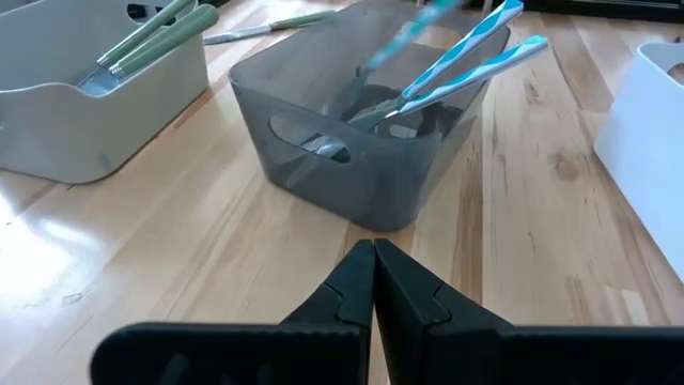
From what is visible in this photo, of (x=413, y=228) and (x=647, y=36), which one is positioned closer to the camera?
(x=413, y=228)

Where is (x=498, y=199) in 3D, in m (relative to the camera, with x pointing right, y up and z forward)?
(0.113, -0.003, 0.252)

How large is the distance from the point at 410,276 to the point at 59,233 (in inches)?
10.01

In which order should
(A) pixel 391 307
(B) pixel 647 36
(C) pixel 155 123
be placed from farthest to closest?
(B) pixel 647 36, (C) pixel 155 123, (A) pixel 391 307

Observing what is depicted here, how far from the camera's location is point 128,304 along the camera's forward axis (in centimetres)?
19.3

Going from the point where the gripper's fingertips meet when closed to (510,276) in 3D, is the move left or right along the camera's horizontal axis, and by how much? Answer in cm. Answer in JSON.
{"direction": "right", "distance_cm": 9.0}

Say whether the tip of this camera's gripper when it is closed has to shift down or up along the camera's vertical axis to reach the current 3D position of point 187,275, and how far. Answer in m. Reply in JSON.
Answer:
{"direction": "down", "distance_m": 0.029}

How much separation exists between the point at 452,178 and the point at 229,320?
0.612 ft

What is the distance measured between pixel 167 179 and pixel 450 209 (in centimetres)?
21.5

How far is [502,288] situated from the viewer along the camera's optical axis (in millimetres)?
202

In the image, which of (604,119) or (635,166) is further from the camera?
(604,119)

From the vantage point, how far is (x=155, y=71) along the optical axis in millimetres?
284

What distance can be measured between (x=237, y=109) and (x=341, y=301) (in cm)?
30.9

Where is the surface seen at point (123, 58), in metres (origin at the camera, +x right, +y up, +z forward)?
(-0.189, 0.117, 0.293)

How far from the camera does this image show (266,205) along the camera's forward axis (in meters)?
0.247

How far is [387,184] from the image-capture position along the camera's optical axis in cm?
19.8

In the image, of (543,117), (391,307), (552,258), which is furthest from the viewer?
(543,117)

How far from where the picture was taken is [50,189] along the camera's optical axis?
0.842ft

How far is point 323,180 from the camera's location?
22.3 cm

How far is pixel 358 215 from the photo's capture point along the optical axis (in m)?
0.229

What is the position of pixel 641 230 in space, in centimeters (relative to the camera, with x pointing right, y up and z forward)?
(20.1, -2.4, 23.1)

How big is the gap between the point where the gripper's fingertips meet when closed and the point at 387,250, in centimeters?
1.7

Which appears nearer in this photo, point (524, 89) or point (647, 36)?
point (524, 89)

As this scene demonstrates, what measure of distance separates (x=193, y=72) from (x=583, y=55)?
0.460 metres

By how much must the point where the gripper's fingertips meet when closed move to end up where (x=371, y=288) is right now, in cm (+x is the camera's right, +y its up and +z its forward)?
(-0.4, 0.0, -3.8)

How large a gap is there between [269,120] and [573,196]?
0.224 meters

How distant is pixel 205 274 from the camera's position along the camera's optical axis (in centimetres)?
20.8
